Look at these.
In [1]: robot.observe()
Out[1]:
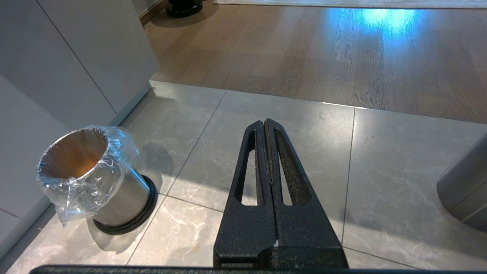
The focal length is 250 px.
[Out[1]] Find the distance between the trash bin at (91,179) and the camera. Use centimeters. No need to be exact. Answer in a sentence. It's 60 cm away.
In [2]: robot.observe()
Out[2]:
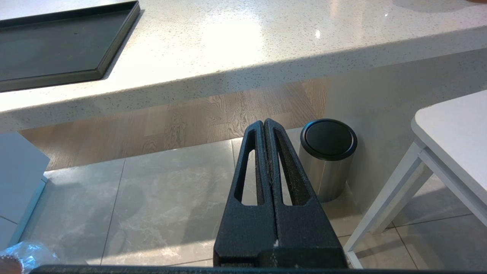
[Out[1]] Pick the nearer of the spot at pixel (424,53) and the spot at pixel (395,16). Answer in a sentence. The spot at pixel (424,53) is closer.
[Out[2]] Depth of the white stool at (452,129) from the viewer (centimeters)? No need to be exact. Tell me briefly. Depth: 36 cm.
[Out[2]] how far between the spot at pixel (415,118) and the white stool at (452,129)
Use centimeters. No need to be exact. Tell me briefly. Close to 5 cm.
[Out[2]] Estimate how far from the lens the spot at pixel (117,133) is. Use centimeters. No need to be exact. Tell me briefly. 147 cm.
